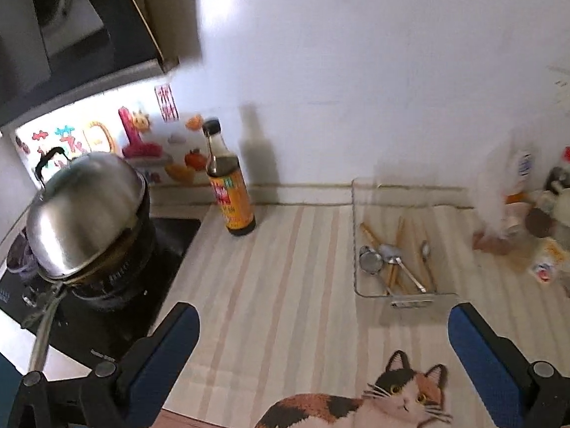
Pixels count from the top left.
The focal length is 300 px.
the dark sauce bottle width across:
0.062 m.
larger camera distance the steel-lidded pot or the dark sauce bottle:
The dark sauce bottle.
